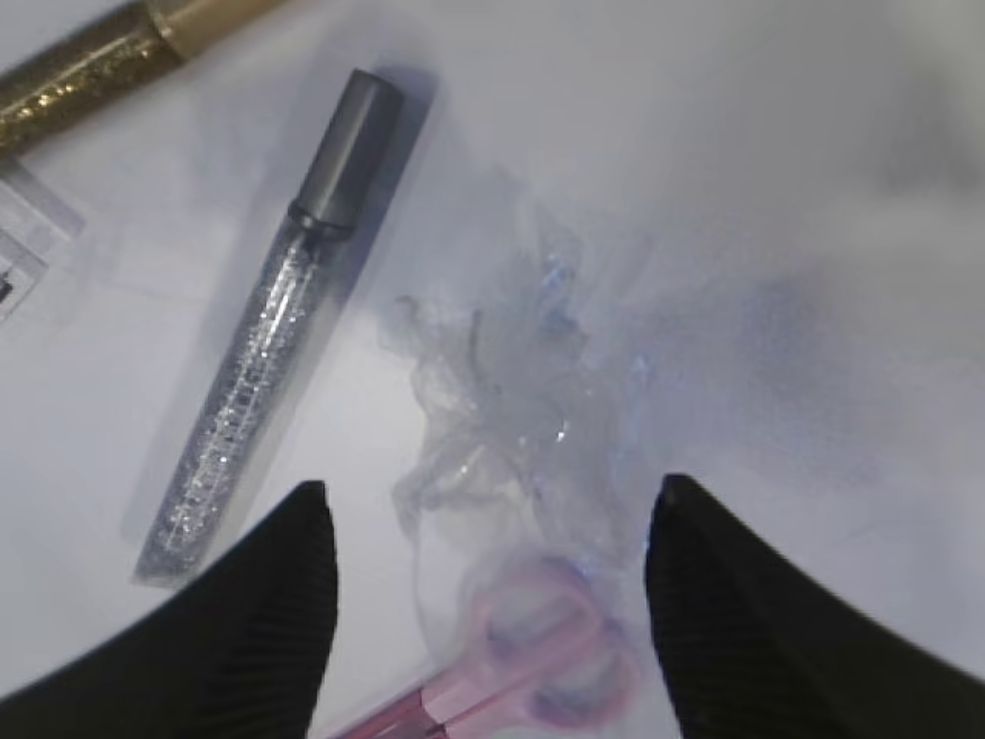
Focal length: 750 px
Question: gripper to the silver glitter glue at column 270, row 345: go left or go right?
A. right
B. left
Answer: B

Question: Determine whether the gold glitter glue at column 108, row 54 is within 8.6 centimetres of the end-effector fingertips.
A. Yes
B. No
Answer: B

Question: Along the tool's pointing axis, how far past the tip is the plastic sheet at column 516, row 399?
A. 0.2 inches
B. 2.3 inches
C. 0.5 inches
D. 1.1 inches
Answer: B

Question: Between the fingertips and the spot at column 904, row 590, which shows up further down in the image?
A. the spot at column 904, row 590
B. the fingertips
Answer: A

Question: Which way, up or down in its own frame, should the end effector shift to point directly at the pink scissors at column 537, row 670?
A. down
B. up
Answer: A

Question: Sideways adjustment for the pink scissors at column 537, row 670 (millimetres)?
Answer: 14 millimetres to the right

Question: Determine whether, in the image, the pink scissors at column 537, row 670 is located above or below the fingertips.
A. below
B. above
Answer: A

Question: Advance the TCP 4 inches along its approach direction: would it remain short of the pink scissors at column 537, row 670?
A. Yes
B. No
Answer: B

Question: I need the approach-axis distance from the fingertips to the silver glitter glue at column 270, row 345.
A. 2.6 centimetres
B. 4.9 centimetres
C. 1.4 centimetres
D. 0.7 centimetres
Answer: B

